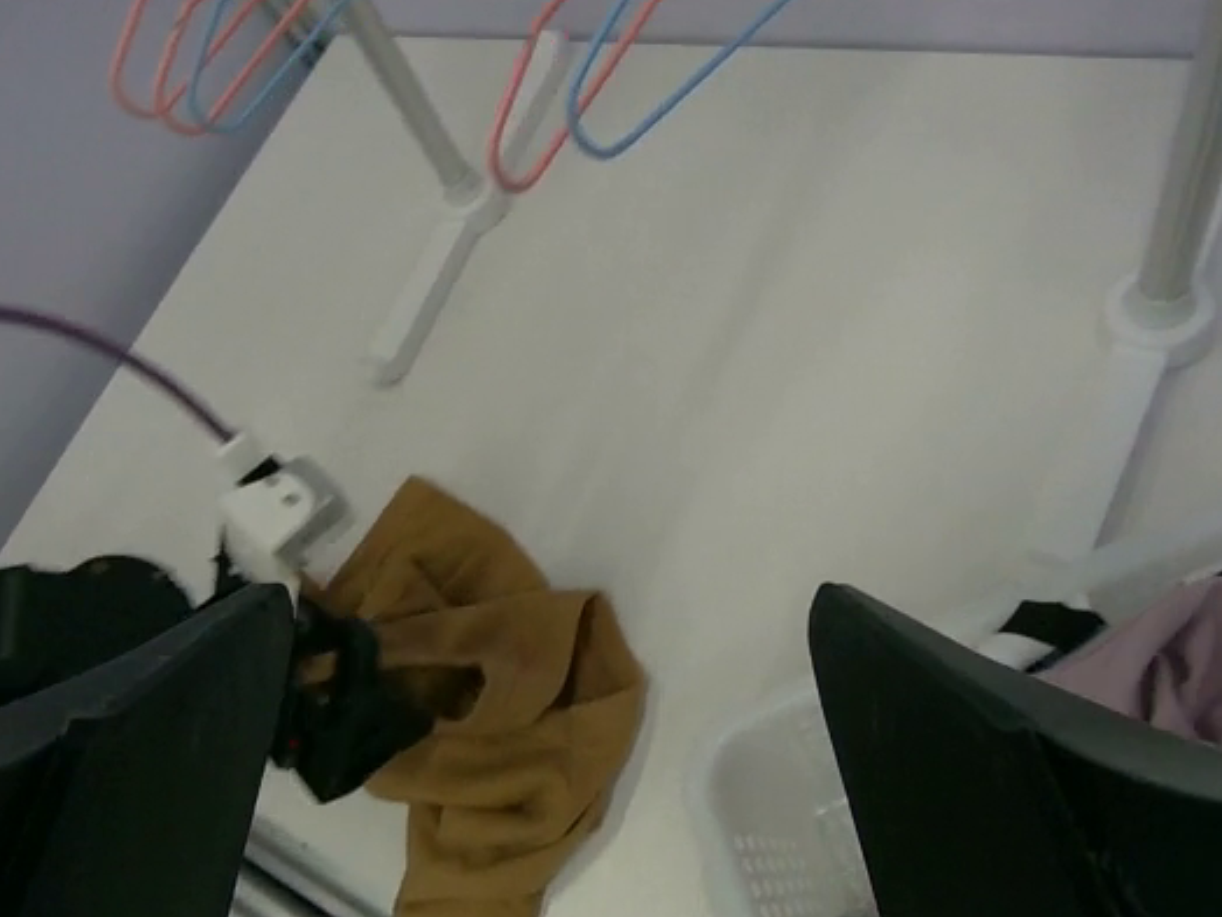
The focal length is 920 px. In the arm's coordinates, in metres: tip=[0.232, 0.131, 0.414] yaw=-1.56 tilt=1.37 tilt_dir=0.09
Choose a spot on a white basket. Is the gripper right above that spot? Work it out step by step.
White basket: pixel (780, 855)
Spot straight below the gripper: (823, 845)
Offset right in the image ≈ -0.017 m
Offset up in the image ≈ -0.008 m
Image right, in the arm's axes = (cos(yaw), sin(yaw)) = (cos(-1.56), sin(-1.56)) = (0.011, -1.000)
Image up, in the arm's axes = (-sin(yaw), cos(yaw)) = (1.000, 0.011)
Move = offset right × image right + offset up × image up = -0.017 × (0.011, -1.000) + (-0.008) × (1.000, 0.011) = (-0.008, 0.017) m
Goal = tip + move = (0.232, 0.131) + (-0.008, 0.017) = (0.224, 0.148) m
Length of the move = √((-0.008)² + 0.017²) = 0.019 m
Lined up (within 0.02 m)? 0.019 < 0.02, so yes
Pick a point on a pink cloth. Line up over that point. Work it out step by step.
Pink cloth: pixel (1199, 666)
Spot straight below the gripper: (823, 845)
Offset right in the image ≈ 0.160 m
Offset up in the image ≈ 0.045 m
Image right, in the arm's axes = (cos(yaw), sin(yaw)) = (cos(-1.56), sin(-1.56)) = (0.011, -1.000)
Image up, in the arm's axes = (-sin(yaw), cos(yaw)) = (1.000, 0.011)
Move = offset right × image right + offset up × image up = 0.160 × (0.011, -1.000) + 0.045 × (1.000, 0.011) = (0.047, -0.160) m
Goal = tip + move = (0.232, 0.131) + (0.047, -0.160) = (0.279, -0.029) m
Length of the move = √(0.047² + (-0.160)²) = 0.167 m
Lined up to begin with (within 0.02 m)? 0.167 ≥ 0.02, so no
